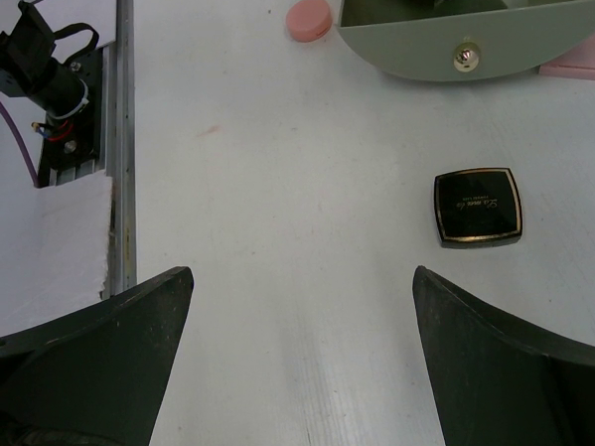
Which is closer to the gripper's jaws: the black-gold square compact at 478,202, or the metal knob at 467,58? the black-gold square compact
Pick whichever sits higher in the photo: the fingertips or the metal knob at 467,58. the metal knob at 467,58
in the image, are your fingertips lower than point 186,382 no
